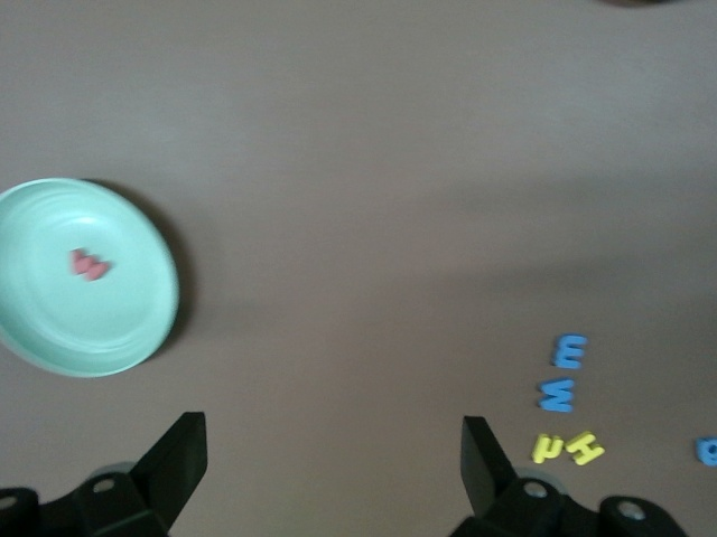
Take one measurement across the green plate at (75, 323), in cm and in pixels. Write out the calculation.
True size ≈ 19.8 cm
Opposite edges: (89, 182), (89, 376)
Size in pixels = 376 − 182 = 194 px
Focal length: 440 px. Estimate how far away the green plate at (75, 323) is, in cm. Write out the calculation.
Distance from the camera = focal length × true size / size in pixels = 440 × 19.8 / 194 = 44.9 cm
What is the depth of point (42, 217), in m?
0.419
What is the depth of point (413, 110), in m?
0.396
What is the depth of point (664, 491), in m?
0.497
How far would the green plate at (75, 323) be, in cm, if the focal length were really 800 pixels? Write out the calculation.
Distance from the camera = focal length × true size / size in pixels = 800 × 19.8 / 194 = 81.6 cm
